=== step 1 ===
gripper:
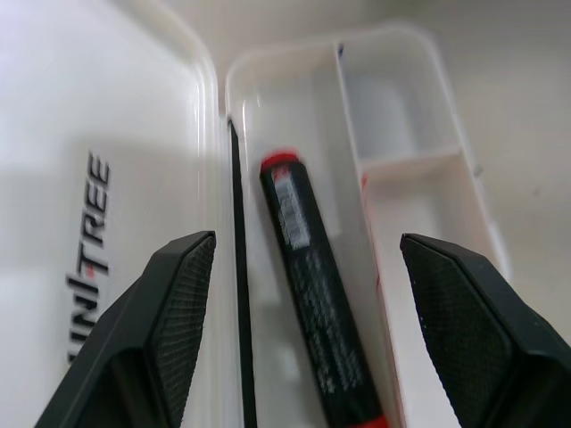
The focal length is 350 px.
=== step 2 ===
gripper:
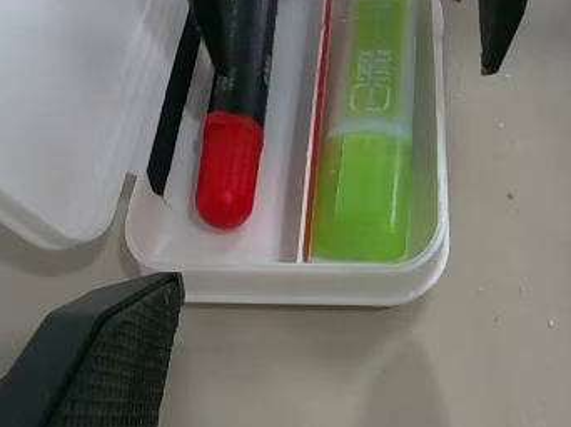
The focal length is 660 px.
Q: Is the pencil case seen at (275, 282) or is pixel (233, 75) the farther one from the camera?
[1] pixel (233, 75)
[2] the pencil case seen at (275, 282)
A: [1]
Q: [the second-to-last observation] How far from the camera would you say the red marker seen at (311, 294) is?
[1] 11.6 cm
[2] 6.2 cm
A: [1]
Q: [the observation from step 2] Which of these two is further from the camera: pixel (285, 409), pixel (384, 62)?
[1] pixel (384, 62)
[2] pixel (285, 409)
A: [1]
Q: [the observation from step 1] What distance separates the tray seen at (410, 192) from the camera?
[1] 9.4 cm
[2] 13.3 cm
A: [2]
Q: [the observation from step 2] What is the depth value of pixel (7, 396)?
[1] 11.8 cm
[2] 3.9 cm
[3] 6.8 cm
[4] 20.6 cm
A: [3]
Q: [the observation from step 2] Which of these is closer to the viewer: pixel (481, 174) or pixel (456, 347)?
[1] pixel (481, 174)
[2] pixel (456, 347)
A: [2]
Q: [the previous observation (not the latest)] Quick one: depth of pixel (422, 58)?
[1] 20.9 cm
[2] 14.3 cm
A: [2]
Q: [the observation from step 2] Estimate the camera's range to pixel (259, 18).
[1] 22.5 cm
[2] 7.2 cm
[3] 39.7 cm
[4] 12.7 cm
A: [1]
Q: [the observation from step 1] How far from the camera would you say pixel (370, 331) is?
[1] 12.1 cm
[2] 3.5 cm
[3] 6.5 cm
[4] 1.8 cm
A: [1]
